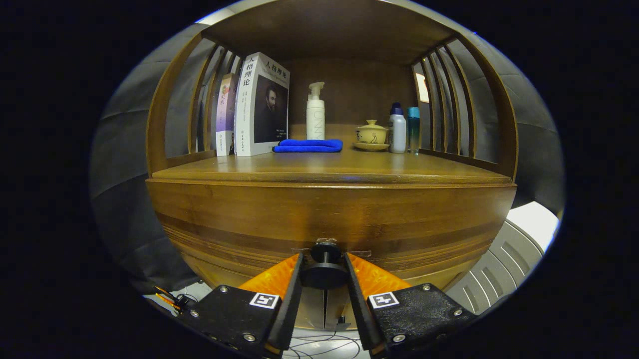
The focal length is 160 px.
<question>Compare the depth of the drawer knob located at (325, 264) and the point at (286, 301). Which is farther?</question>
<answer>drawer knob located at (325, 264)</answer>
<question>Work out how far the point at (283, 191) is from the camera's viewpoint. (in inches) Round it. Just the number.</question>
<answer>5</answer>
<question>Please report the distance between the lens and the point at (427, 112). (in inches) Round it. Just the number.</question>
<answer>14</answer>
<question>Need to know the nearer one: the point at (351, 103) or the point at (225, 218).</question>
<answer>point at (225, 218)</answer>
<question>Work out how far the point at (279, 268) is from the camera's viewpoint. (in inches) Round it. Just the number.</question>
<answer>4</answer>
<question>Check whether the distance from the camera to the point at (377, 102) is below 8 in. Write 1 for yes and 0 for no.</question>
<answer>0</answer>
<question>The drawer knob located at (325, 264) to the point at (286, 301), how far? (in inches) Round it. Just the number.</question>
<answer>2</answer>
